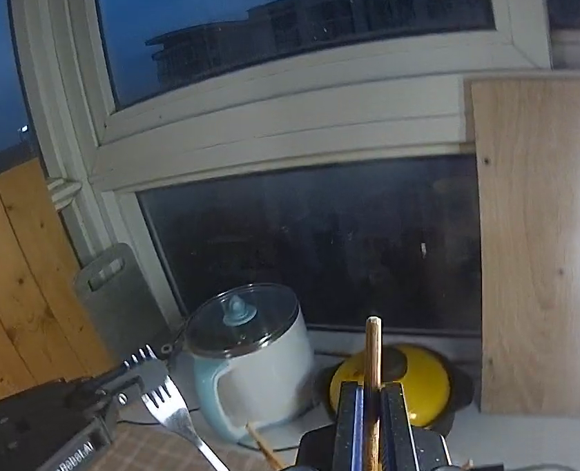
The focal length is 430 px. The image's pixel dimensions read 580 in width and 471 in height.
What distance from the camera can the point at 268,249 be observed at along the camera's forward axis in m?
0.696

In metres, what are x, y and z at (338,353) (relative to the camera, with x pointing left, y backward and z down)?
(-0.077, -0.669, 0.192)

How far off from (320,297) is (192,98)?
0.370 metres

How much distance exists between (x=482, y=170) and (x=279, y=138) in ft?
0.814

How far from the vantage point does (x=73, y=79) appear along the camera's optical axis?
63.9 cm

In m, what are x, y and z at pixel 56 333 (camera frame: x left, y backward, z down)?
(0.398, -0.625, 0.148)

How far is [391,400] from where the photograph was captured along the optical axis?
0.105m

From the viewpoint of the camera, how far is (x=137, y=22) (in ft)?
1.912

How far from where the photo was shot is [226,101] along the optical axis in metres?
0.542

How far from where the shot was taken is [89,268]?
69.9 centimetres

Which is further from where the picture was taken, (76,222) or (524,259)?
(76,222)

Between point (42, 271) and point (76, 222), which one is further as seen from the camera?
point (76, 222)

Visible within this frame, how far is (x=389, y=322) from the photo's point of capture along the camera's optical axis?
0.650 metres

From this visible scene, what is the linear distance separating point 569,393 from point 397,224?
1.070ft

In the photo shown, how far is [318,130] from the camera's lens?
49.7 cm

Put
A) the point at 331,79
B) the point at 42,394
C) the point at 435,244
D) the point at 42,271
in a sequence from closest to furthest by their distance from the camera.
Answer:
the point at 42,394 → the point at 331,79 → the point at 435,244 → the point at 42,271

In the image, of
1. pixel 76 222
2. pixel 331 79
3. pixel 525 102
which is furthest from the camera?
pixel 76 222

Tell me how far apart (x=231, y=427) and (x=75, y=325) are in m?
0.343

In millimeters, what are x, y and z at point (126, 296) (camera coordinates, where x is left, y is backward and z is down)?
(315, -762, 107)

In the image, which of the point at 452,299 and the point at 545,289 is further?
the point at 452,299

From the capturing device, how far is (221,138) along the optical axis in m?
0.564

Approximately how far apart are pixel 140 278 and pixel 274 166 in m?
0.393

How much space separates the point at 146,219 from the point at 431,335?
55.6 cm
